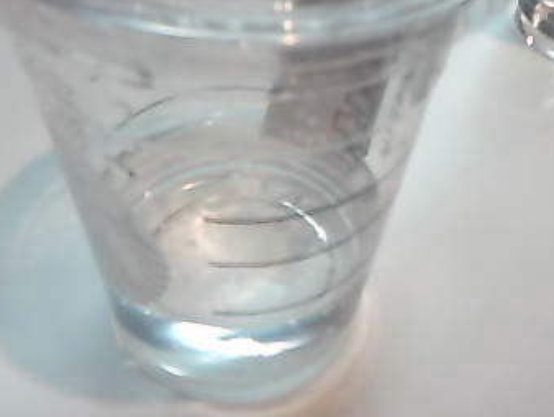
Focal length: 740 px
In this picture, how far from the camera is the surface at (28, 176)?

I'd say 24.9 centimetres.

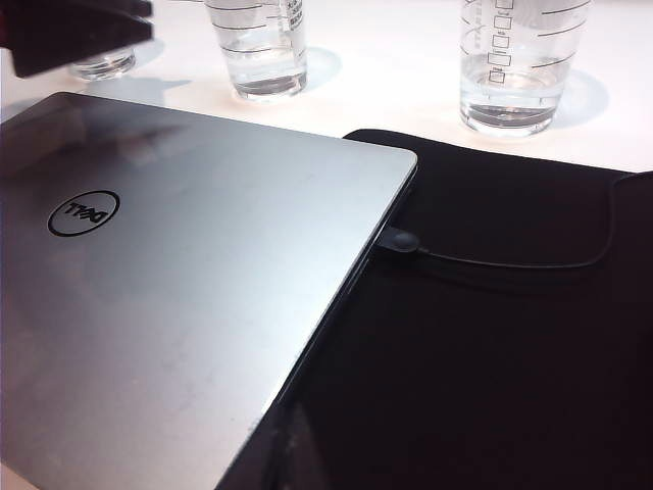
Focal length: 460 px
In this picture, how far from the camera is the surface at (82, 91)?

I'd say 44.2 centimetres.

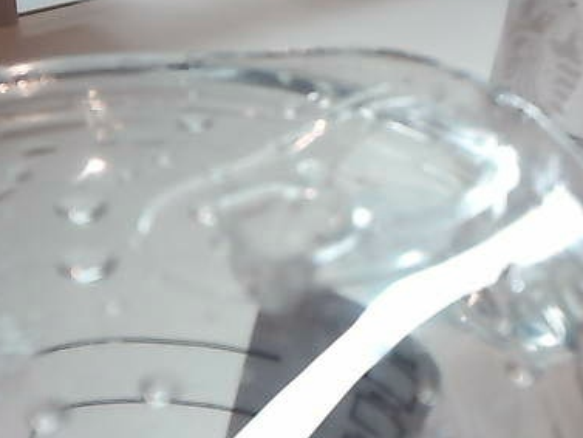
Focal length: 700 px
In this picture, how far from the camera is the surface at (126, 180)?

I'd say 33.5 centimetres.

